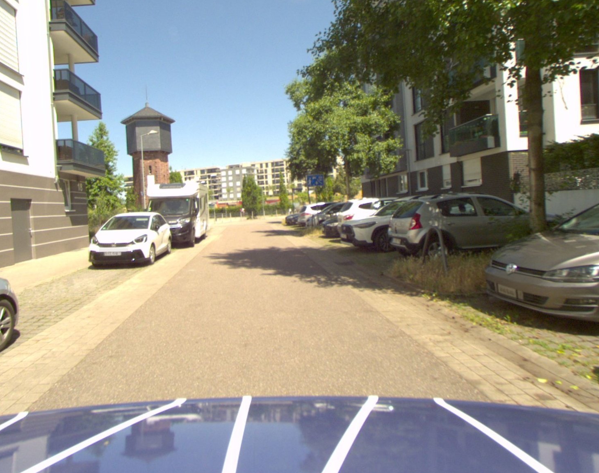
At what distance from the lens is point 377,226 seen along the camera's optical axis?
11290 mm

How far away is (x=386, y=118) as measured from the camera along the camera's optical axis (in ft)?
64.2

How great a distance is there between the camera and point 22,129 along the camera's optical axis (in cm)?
1134

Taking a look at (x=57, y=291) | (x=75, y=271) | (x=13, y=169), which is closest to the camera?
(x=57, y=291)

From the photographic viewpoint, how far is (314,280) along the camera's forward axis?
8.38 m

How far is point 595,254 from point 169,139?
59169mm

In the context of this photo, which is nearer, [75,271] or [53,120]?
[75,271]

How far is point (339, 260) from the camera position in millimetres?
11373

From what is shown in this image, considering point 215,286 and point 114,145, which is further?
point 114,145

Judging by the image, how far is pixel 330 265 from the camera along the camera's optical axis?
10.5 m

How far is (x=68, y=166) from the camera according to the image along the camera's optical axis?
44.4 feet

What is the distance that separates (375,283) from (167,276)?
496 centimetres

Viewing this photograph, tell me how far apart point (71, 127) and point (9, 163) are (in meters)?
5.56

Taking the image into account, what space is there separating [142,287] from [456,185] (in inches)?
663

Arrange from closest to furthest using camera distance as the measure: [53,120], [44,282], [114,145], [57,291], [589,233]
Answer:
[589,233] < [57,291] < [44,282] < [53,120] < [114,145]

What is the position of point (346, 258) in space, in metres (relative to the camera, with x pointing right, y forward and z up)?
(1.31, 11.66, -0.62)

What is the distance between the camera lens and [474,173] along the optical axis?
18.4 meters

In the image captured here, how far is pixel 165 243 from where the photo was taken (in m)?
12.0

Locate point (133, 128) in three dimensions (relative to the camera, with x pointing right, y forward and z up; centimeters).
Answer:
(-2587, 5392, 1672)

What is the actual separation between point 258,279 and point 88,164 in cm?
1250

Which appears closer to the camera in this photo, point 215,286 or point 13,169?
point 215,286

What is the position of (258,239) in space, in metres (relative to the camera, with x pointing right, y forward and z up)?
(-2.16, 18.52, -0.11)

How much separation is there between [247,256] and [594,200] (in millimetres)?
10852
